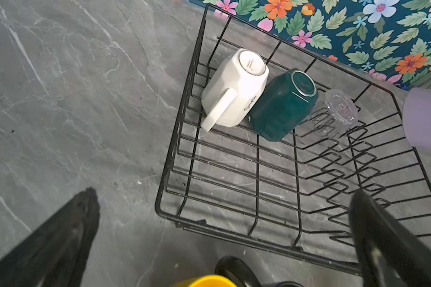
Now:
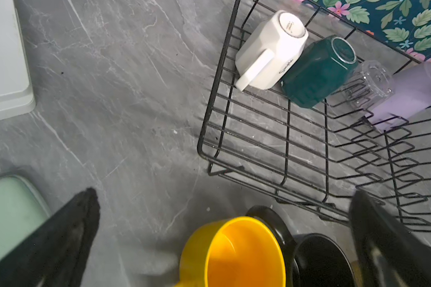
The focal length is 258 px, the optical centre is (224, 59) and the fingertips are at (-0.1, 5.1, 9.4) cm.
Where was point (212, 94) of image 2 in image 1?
[173, 141]
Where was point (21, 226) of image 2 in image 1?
out of view
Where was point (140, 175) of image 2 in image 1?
[100, 236]
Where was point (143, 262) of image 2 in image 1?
out of view
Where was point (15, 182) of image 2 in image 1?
out of view
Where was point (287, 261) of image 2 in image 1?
out of view
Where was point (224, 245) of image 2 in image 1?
out of view
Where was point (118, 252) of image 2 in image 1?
out of view
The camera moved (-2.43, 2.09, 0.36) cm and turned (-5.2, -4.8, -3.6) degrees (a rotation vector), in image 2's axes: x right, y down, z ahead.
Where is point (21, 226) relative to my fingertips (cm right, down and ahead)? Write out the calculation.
Same point in image 1: out of view, so can't triangulate
Depth ≈ 22.9 cm
Right of the camera ≈ -18.0 cm
Down from the camera ≈ 13.9 cm
Offset = (right, down, depth) - fingertips = (-18.0, 13.9, 22.9) - (-0.1, 5.1, 9.4) = (-17.9, 8.8, 13.5) cm
Would the fingertips close on that exact spot? no
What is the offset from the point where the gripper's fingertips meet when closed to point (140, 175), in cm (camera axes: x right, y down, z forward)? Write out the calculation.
Same point in image 1: (100, 236)
Lens distortion: small
Without the rotation = (100, 236) rotated by (5.2, 4.8, 3.6) degrees = (122, 191)
Shift in x = 122 - 140 = -18 px
Pixels from centre = 122 - 224 = -102 px
Depth = (focal length * move right - pixels from centre * move ahead) / shift = (258 * (-2.43) - (-102) * 0.36) / (-18) = (-626.94 - (-36.72)) / (-18) = -590.22 / (-18) = 32.8 cm
Right of the camera ≈ -10.6 cm
Down from the camera ≈ 13.7 cm
Offset = (right, down, depth) - fingertips = (-10.6, 13.7, 32.8) - (-0.1, 5.1, 9.4) = (-10.5, 8.6, 23.4) cm
Would the fingertips close on that exact spot? no
